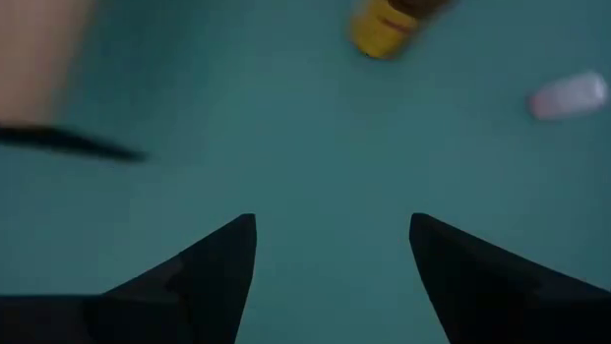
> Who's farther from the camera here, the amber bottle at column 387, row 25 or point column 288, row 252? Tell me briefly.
Point column 288, row 252 sits farther back.
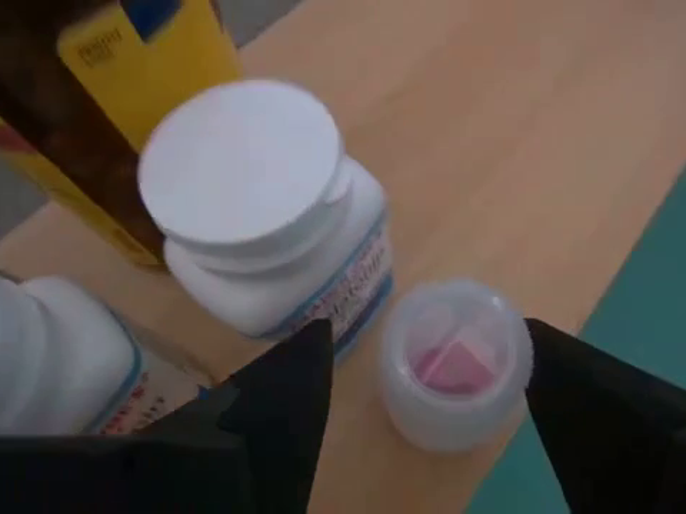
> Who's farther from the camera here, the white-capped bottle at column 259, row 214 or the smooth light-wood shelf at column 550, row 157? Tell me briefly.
The smooth light-wood shelf sits farther back.
